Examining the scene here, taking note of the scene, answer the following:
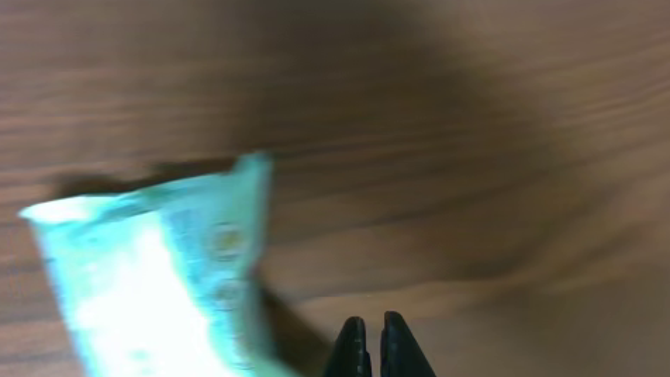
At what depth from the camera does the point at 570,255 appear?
0.225 meters

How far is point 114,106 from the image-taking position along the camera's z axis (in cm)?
18.8

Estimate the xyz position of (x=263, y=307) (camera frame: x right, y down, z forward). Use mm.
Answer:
(-29, 49, 191)

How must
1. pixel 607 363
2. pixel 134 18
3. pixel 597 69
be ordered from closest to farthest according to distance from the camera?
1. pixel 134 18
2. pixel 607 363
3. pixel 597 69

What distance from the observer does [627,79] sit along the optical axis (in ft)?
0.806

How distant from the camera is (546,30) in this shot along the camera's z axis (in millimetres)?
238

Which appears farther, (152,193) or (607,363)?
(607,363)

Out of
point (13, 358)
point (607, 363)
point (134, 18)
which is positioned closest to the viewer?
point (13, 358)

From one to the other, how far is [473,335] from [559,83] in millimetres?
139

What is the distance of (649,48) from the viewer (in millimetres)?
252

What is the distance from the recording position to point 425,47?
22.1cm

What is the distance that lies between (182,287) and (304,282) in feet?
0.162

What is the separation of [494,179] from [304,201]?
0.095m

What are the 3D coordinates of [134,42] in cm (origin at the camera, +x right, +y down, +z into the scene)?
(-8.2, -6.0, 19.3)

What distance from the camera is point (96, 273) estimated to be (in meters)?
0.172

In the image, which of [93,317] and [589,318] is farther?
[589,318]

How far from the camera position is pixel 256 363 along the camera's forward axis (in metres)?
0.182

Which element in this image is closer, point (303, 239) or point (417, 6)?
point (303, 239)

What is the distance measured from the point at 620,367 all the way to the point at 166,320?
21.7 centimetres

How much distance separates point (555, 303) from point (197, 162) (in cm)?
18.1

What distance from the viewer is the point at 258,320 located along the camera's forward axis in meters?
0.189

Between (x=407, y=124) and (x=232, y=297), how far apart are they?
109mm

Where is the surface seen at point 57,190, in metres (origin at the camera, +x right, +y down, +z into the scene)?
(-0.106, 0.001, 0.181)
